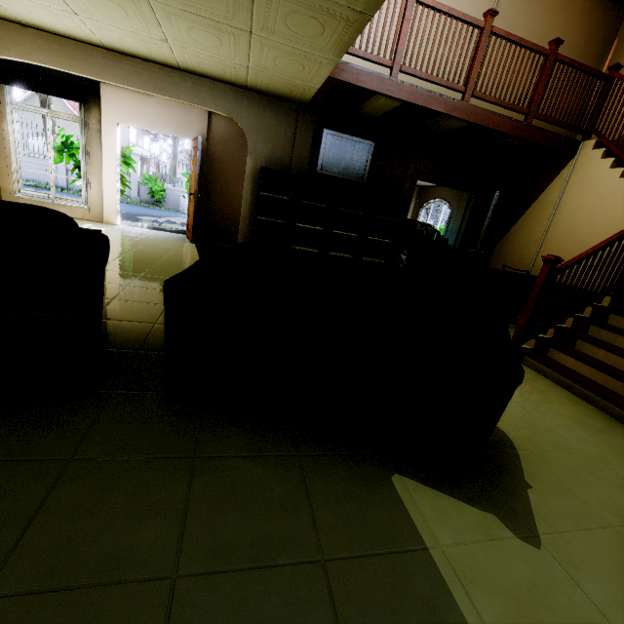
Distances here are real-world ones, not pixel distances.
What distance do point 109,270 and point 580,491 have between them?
15.7 feet

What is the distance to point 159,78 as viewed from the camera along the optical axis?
189 inches

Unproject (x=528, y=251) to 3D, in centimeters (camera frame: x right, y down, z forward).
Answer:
(400, -112, 575)

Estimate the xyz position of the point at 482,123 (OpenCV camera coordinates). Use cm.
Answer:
(251, -278, 461)

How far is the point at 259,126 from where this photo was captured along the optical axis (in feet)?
17.4

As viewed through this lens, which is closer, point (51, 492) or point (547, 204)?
point (51, 492)

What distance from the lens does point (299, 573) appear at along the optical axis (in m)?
1.08

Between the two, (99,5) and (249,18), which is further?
(99,5)

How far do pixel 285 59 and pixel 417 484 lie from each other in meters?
4.59

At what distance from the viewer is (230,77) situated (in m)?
4.72

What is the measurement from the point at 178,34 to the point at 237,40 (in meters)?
0.76

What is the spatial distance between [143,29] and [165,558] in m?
5.21

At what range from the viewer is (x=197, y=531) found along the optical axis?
3.76 ft

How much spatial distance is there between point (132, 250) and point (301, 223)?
294 cm

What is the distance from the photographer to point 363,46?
5.22 meters

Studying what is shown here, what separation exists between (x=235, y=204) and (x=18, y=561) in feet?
24.5

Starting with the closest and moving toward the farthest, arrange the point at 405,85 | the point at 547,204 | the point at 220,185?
the point at 405,85 → the point at 547,204 → the point at 220,185

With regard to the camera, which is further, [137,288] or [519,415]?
[137,288]

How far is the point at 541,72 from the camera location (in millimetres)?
4602

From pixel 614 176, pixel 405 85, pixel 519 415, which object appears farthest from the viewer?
pixel 614 176

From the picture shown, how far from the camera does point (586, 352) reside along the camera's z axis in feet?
10.6

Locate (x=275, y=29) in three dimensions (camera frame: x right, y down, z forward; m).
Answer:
(-0.37, -2.86, 3.16)

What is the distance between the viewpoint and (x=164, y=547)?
1076mm
